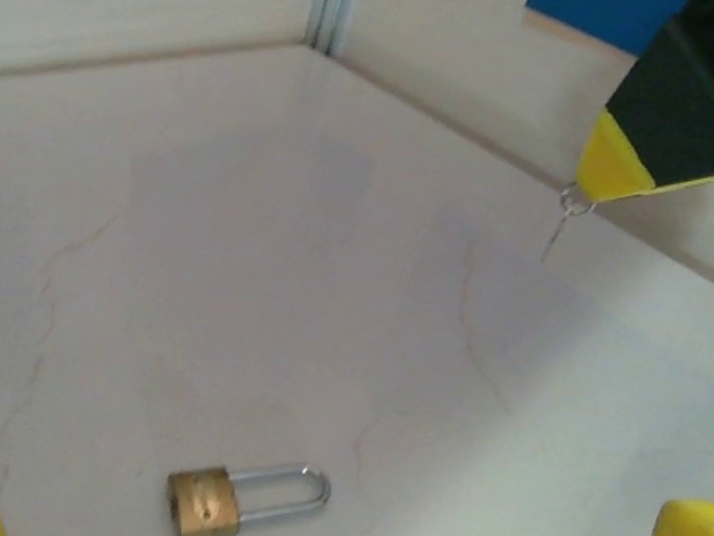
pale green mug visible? no
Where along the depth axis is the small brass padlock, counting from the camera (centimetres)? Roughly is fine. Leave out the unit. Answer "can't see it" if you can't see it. 26
